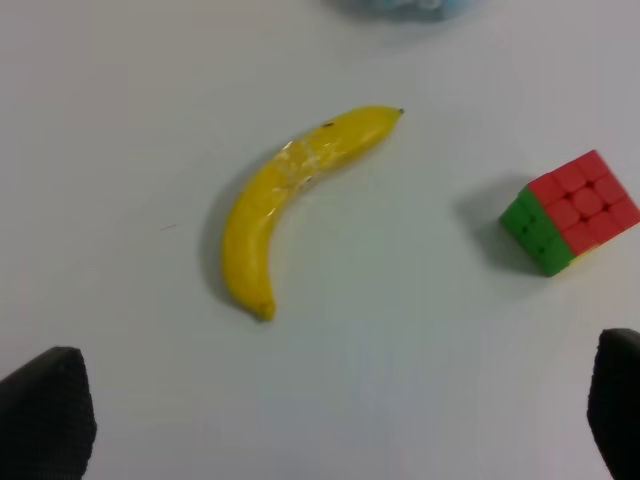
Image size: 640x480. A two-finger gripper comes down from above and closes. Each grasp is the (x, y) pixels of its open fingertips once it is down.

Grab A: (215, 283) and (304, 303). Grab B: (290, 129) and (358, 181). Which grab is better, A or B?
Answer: B

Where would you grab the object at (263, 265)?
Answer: [[253, 161], [321, 202]]

